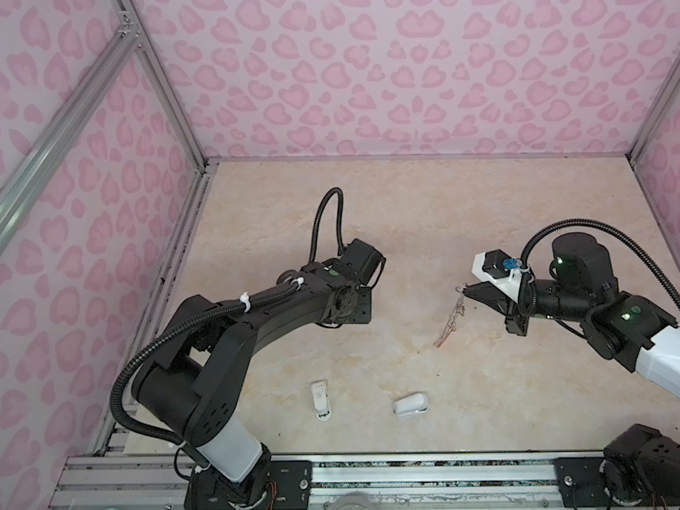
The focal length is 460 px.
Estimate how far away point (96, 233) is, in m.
0.866
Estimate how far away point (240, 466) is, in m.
0.618
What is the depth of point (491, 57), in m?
1.039
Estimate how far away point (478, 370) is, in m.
0.873
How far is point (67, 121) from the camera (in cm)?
74.2
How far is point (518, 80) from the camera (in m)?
1.083
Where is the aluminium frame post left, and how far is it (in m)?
(198, 144), 1.213 m
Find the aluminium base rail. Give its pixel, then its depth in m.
(408, 480), 0.763 m
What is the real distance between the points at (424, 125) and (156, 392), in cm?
87.7
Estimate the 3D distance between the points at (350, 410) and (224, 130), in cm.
75.8
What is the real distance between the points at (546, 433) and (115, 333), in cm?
85.4
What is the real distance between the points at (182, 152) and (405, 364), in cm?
78.6
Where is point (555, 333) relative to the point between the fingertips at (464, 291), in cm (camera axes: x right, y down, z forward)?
12.9, 5.2, -5.3
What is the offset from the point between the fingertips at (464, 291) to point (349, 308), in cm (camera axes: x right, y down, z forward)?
-18.5, 1.9, -3.2
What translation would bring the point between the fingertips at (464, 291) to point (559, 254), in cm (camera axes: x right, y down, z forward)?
10.4, -7.8, -14.0
